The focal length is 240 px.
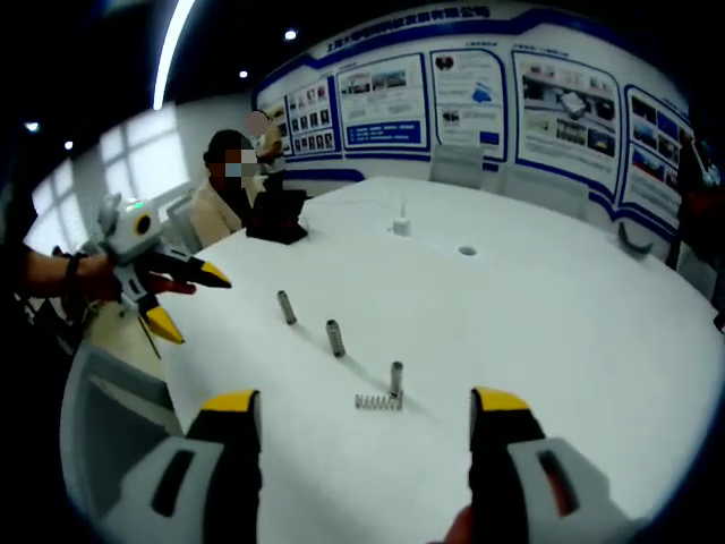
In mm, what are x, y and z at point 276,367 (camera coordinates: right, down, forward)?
(-118, 114, 284)

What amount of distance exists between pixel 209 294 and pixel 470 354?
1.662 ft

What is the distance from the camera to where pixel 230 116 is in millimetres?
3121

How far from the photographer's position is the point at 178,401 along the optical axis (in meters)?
0.225

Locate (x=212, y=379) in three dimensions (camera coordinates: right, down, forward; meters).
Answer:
(-0.218, 0.138, 0.265)

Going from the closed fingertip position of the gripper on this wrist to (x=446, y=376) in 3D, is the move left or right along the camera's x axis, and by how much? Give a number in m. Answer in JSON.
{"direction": "right", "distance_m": 0.091}

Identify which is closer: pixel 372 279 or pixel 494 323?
pixel 494 323

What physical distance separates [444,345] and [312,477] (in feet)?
0.740

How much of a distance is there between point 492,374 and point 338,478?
0.209 metres

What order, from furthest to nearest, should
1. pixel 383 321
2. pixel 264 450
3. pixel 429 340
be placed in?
1. pixel 383 321
2. pixel 429 340
3. pixel 264 450

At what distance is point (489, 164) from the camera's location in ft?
5.516

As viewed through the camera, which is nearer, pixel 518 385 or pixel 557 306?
pixel 518 385

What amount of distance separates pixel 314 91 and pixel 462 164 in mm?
2256

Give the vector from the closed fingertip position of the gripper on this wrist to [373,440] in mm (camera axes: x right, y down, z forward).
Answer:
(3, 98, 76)

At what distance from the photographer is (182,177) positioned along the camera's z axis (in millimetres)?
2904

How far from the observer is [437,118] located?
1.734 metres

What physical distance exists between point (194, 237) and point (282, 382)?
108.5 centimetres

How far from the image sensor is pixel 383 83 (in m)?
1.810

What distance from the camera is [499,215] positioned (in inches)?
25.70

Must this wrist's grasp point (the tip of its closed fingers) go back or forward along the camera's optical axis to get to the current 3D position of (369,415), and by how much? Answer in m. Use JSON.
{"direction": "forward", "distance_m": 0.099}

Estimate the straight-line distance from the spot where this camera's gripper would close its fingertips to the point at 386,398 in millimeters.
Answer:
136

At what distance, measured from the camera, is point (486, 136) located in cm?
155.4

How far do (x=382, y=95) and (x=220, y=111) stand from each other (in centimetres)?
325.6

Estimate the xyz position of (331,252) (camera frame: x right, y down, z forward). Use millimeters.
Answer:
(-78, -65, 526)

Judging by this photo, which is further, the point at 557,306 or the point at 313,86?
the point at 313,86

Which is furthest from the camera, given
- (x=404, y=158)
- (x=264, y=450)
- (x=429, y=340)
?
(x=404, y=158)

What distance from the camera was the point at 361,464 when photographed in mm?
180
